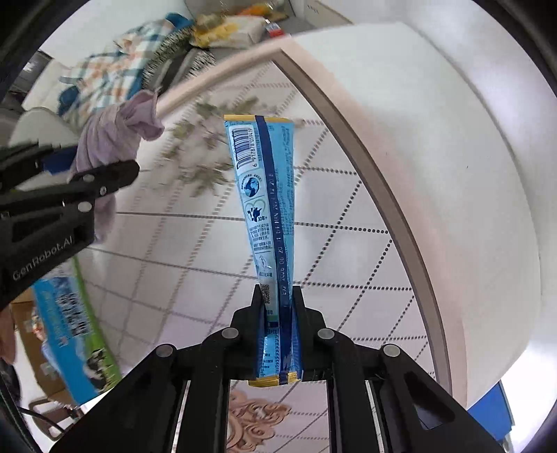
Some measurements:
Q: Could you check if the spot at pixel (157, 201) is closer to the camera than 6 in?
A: no
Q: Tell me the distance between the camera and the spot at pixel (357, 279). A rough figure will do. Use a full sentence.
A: The camera is separated from the spot at pixel (357, 279) by 7 in.
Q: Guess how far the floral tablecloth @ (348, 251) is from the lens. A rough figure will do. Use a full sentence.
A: The floral tablecloth @ (348, 251) appears at a camera distance of 7 in.
